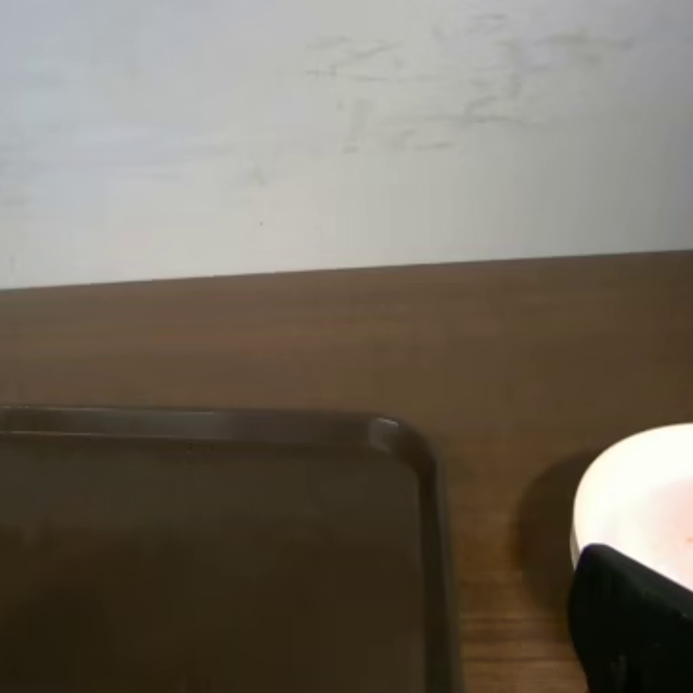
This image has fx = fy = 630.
how far forward along the gripper's axis is the brown tray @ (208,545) relative to the finger tips
(1) 180 millimeters (2) 69 millimeters (3) 111 millimeters
(1) 180 millimeters
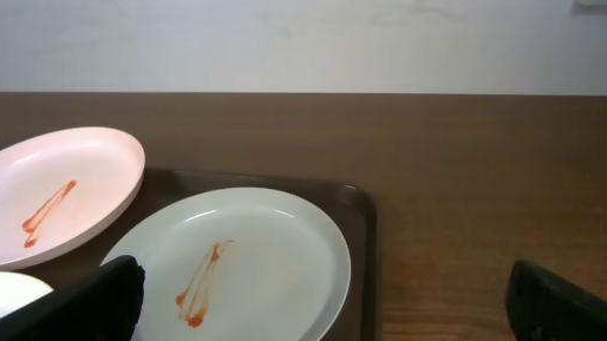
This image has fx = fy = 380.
how far forward along the gripper's axis is the plate @ (240,251) relative to the finger tips
(1) 678 millimeters (2) 281 millimeters (3) 180 millimeters (4) 436 millimeters
(3) 180 millimeters
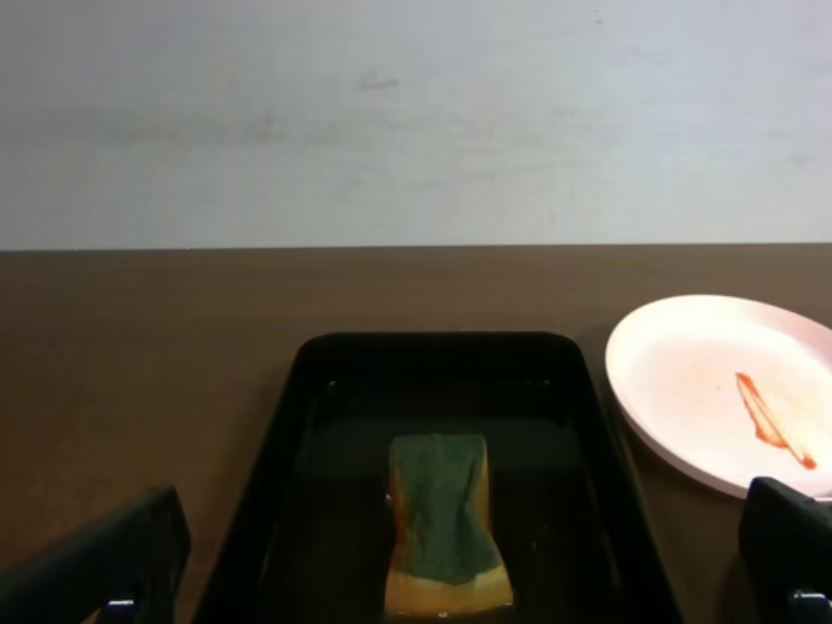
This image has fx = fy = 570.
how far forward along the gripper's axis is the sponge relative to the finger tips
(1) 377 millimeters (2) 194 millimeters (3) 52 millimeters (4) 100 millimeters
(4) 100 millimeters
